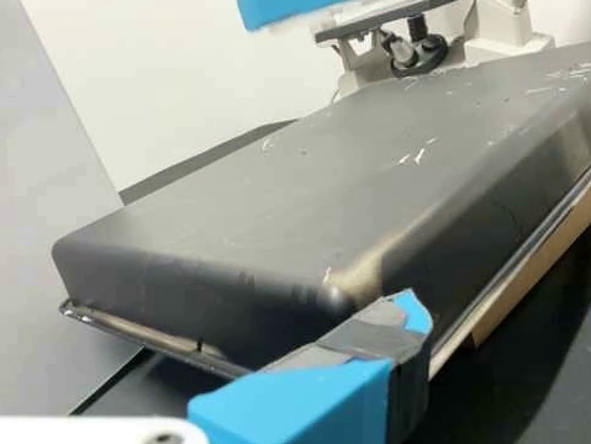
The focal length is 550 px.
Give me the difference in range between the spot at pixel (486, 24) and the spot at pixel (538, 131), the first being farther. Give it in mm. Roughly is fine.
331
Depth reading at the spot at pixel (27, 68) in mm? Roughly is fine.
388
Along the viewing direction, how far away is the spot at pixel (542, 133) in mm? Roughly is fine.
278
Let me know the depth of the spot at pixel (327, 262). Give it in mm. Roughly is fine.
206
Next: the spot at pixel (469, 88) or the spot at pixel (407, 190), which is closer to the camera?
spot at pixel (407, 190)
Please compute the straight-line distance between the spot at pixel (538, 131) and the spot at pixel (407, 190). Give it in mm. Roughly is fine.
86
